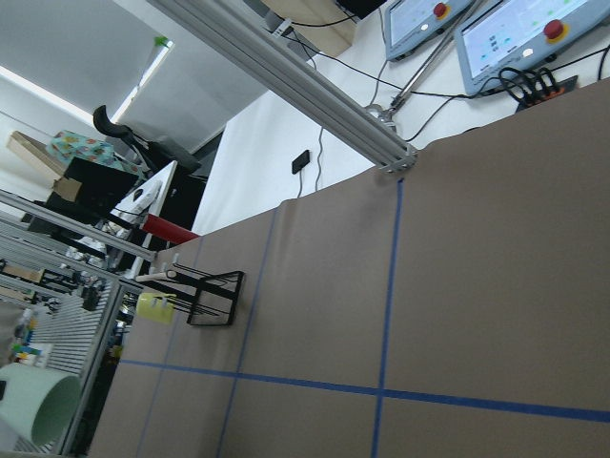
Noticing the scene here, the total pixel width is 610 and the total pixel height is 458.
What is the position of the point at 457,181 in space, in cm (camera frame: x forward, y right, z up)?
(66.5, 23.1, 6.9)

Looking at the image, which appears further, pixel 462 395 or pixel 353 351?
pixel 353 351

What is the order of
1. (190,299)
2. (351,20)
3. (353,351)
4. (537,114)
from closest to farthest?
(537,114)
(353,351)
(190,299)
(351,20)

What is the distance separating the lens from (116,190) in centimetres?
232.3

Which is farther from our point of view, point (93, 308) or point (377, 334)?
point (93, 308)

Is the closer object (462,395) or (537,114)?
(462,395)

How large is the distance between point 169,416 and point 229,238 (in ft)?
1.559

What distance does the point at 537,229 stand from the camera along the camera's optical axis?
0.537 metres

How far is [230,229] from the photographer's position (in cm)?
124.4

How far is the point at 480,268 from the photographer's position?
1.890 ft

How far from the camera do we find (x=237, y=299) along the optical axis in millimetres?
1048

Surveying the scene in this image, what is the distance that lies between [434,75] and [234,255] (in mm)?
650

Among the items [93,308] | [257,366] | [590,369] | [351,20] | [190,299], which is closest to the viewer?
[590,369]

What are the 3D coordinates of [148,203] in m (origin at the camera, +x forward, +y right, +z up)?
(2.469, -0.881, 0.133)

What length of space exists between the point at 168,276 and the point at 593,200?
0.783 meters

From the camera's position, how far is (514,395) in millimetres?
481

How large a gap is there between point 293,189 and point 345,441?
2.524ft

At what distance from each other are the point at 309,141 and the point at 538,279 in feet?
2.958

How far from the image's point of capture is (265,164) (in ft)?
4.884

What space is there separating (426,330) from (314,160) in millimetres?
734

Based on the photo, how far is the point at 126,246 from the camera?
62.88 inches

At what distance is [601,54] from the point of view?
2.182 ft

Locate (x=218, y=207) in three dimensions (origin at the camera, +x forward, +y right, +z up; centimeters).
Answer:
(166.1, -32.6, 7.5)
